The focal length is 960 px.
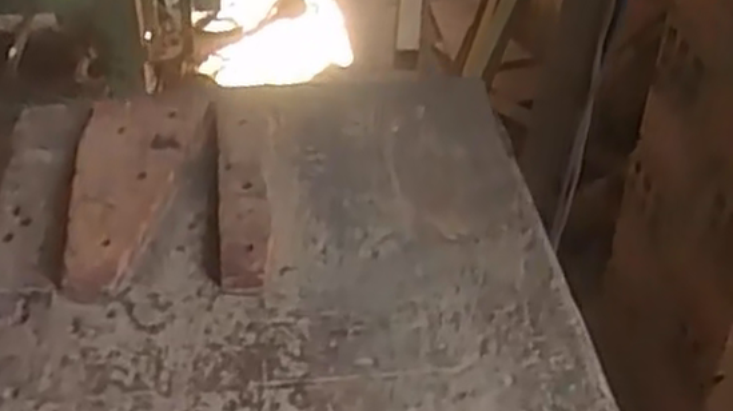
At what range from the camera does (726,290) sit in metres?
1.21

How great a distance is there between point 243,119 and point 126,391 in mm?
323

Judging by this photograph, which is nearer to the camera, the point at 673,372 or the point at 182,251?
the point at 182,251

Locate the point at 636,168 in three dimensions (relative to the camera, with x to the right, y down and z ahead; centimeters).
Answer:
(40.3, -5.5, 142.5)

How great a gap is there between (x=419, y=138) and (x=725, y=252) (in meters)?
0.49

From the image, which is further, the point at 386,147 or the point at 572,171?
the point at 572,171

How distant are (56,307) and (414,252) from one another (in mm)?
291

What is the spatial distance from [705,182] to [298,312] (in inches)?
27.72

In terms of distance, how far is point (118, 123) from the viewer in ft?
2.99

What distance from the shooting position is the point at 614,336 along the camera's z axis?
5.131 feet

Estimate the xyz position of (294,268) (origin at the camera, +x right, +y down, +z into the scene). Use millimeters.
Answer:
(-59, 52, 801)

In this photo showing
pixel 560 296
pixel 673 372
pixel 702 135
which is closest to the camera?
pixel 560 296

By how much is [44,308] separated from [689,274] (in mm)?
895

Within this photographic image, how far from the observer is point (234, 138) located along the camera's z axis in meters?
0.91

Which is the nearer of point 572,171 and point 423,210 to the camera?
point 423,210

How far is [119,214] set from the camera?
826mm

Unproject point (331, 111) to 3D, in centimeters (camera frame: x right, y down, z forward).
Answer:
(-3.6, -9.8, 100.2)

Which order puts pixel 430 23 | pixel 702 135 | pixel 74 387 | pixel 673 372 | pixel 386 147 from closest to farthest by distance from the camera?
pixel 74 387 → pixel 386 147 → pixel 702 135 → pixel 673 372 → pixel 430 23

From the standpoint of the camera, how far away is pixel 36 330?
29.58 inches

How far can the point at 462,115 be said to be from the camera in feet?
3.19

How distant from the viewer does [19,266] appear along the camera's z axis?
0.80 m

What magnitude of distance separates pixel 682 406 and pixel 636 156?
0.36 meters

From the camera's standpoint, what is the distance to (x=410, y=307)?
775mm
